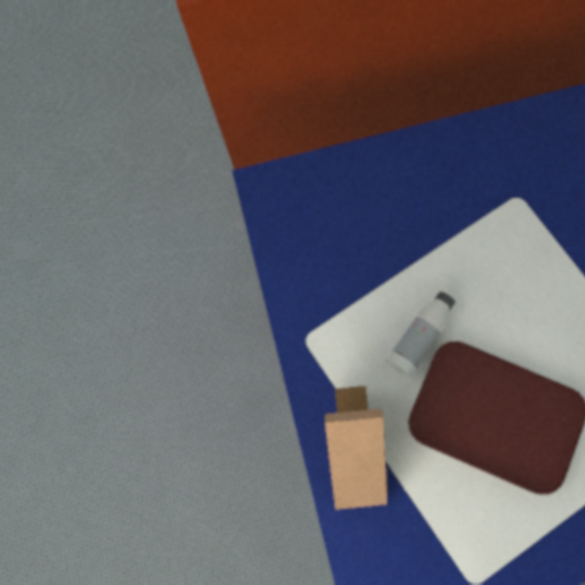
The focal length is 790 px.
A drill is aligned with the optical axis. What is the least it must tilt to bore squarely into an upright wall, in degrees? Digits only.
74
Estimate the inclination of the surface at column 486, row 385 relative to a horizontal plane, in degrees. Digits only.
0
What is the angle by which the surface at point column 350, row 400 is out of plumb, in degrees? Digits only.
90
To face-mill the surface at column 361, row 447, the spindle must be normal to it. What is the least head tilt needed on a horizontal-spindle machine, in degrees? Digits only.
34
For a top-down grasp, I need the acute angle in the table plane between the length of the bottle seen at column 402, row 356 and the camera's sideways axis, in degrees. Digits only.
54
